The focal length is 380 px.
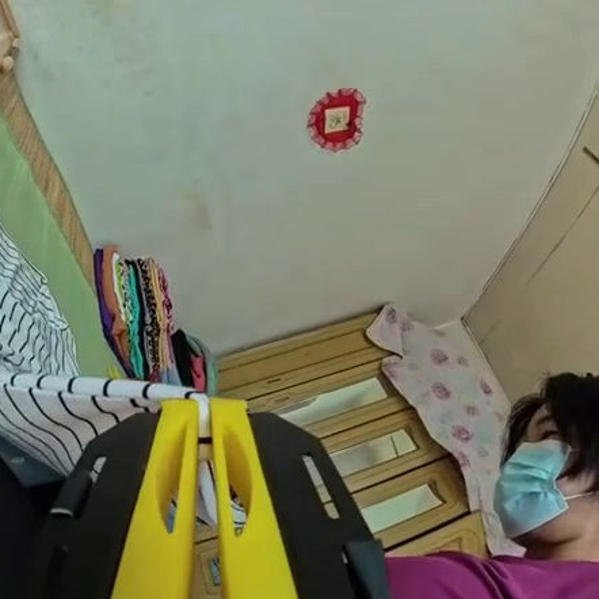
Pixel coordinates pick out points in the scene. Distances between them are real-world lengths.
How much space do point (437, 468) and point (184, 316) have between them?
2.548 m

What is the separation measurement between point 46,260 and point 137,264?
932mm

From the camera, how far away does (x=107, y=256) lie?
2.083m

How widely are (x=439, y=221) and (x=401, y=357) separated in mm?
1285

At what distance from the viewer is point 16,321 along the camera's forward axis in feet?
2.396

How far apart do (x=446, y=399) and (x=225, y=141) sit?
2.776 m

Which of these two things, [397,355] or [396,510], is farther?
[397,355]

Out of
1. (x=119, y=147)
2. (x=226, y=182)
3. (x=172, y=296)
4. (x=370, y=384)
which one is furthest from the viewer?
(x=370, y=384)

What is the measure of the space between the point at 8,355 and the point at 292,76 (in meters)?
1.903

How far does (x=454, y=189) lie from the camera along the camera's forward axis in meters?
3.092

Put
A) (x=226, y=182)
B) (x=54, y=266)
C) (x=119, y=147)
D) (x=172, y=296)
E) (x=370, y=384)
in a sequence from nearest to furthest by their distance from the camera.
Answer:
(x=54, y=266) < (x=119, y=147) < (x=226, y=182) < (x=172, y=296) < (x=370, y=384)

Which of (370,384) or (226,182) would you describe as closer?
(226,182)

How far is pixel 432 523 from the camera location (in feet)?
9.039

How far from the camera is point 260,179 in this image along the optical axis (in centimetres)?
234.3

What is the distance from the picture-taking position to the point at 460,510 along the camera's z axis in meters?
2.840

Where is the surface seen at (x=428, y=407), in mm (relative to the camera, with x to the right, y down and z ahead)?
(1190, 891, 3285)

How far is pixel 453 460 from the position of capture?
10.252ft

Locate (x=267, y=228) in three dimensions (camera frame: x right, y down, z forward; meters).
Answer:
(-0.206, -0.494, 2.669)

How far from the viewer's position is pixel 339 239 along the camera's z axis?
3.046 metres

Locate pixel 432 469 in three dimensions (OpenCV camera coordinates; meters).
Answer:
(1.246, 1.400, 3.085)

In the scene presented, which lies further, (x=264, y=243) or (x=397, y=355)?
(x=397, y=355)

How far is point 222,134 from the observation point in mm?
2010

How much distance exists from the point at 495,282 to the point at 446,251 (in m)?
1.245
